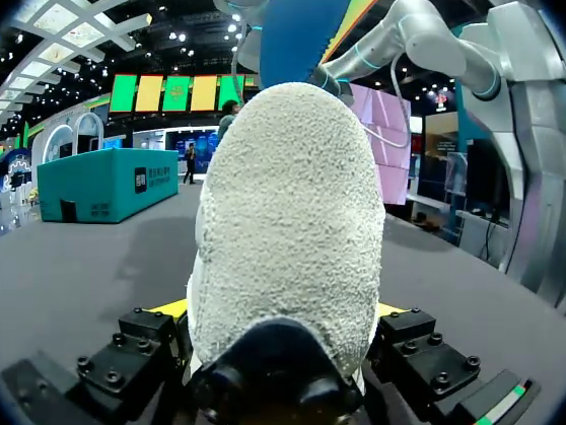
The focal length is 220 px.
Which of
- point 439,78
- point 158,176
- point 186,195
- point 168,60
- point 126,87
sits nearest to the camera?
point 158,176

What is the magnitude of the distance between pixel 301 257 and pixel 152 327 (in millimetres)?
60

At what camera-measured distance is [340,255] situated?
6.1 centimetres

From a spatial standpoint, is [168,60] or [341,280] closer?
[341,280]

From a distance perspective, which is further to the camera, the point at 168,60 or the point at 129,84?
the point at 168,60

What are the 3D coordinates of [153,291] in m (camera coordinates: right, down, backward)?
(-0.112, 0.067, -0.153)

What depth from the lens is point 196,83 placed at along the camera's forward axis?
191.70 inches

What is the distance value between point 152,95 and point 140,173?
5.991 m

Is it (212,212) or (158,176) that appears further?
(158,176)

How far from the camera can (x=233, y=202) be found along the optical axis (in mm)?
64

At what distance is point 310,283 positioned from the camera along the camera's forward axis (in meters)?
0.058

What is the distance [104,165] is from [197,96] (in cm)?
602.3

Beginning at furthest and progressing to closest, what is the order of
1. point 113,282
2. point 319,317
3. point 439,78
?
point 439,78 > point 113,282 > point 319,317

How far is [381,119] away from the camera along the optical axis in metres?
2.252

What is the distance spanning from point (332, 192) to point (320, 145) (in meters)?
0.016

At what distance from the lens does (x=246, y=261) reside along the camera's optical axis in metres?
0.060

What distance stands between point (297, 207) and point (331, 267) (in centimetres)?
2.0

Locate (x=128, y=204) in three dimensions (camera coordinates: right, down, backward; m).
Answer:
(-0.311, -0.020, -0.351)

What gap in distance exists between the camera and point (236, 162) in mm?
66

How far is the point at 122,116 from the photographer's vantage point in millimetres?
4193

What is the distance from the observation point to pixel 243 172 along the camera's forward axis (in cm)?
6.5

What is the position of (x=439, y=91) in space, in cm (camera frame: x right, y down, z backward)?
(368.5, -292.9, -346.0)

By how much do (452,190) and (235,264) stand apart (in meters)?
2.559
